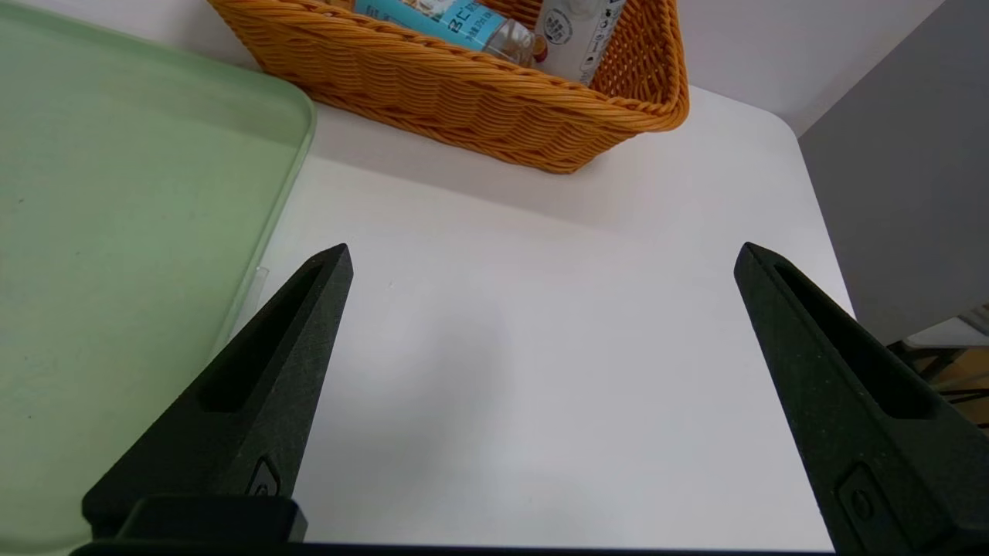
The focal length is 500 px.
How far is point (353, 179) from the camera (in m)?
0.30
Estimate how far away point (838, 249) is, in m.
0.75
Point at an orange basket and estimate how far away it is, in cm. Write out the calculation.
Pixel: (434, 87)
Endpoints: (299, 86), (687, 86)
Apparent span = 687 - 299 = 388 px
Real span ≈ 23.9 cm
Distance = focal length * real span / apparent span = 500 * 23.9 / 388 = 30.8 cm
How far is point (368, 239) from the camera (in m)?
0.28
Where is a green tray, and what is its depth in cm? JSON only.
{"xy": [156, 136], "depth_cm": 27.8}
